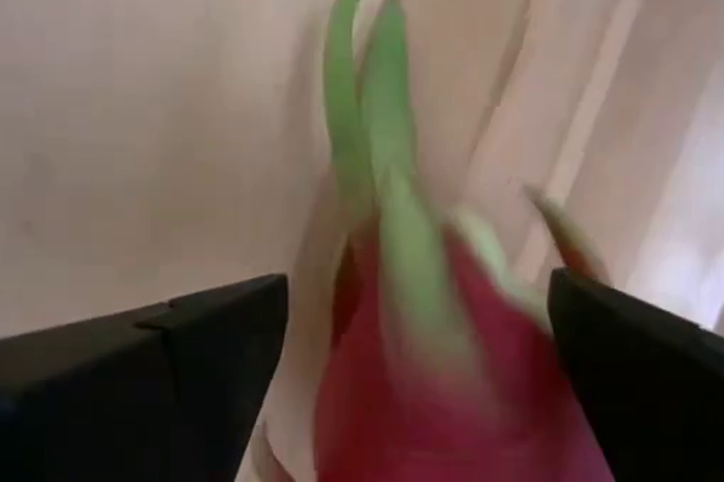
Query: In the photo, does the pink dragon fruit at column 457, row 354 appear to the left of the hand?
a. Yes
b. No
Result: b
